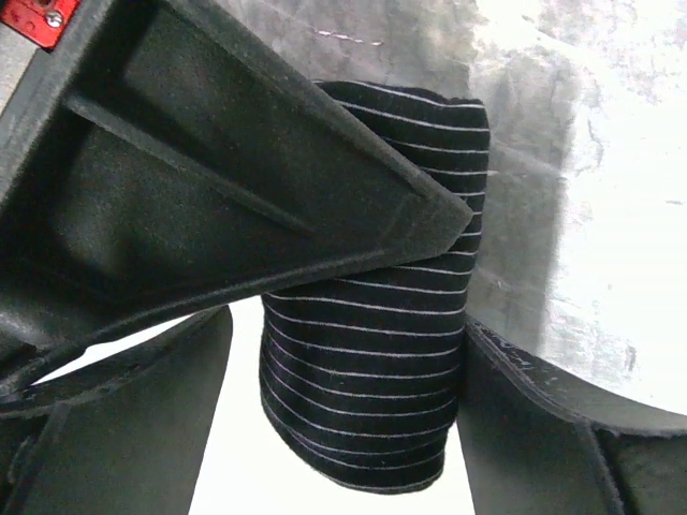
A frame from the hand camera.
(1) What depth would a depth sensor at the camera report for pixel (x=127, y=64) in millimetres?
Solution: 78 mm, roughly.
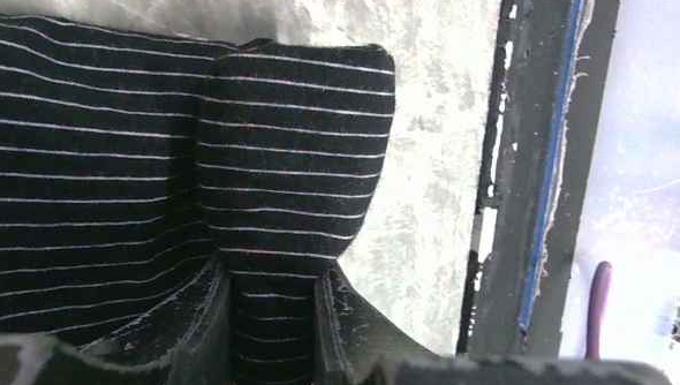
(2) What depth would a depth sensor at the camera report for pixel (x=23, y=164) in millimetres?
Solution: 102 mm, roughly.
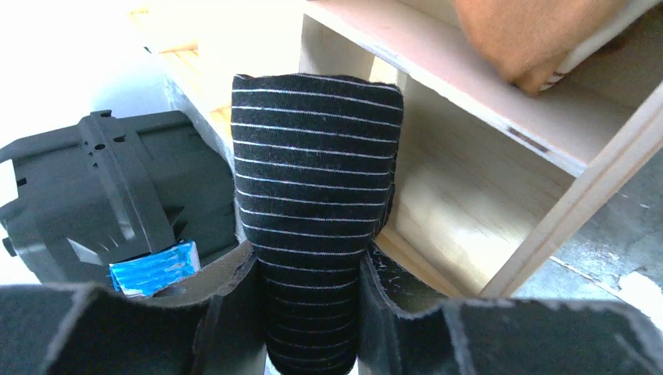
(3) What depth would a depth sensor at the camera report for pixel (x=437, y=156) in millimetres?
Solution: 160 mm, roughly.
